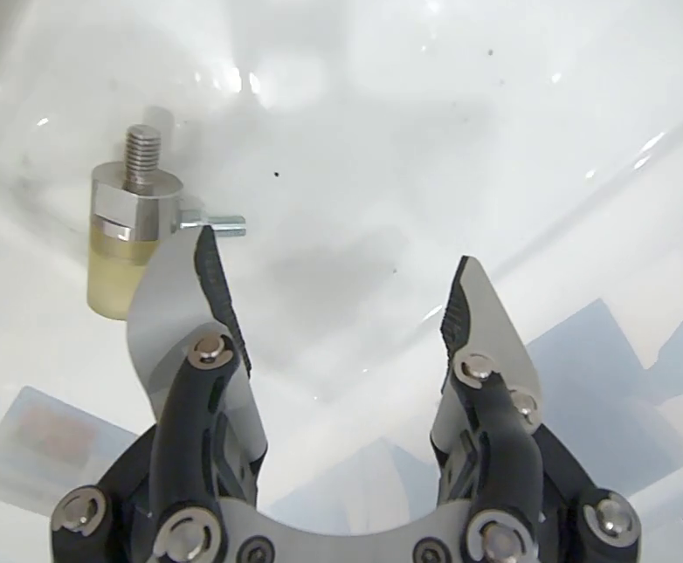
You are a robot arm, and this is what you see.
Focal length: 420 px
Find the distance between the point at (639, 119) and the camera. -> approx. 14.1 centimetres
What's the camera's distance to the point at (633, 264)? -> approx. 18.0 centimetres
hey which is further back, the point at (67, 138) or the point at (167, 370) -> the point at (67, 138)
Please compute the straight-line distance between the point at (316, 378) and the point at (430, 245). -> approx. 8.1 centimetres
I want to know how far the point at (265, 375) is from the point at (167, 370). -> approx. 9.5 centimetres
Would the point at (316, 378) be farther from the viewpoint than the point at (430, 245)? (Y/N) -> Y
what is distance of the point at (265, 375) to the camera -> approx. 18.8 centimetres
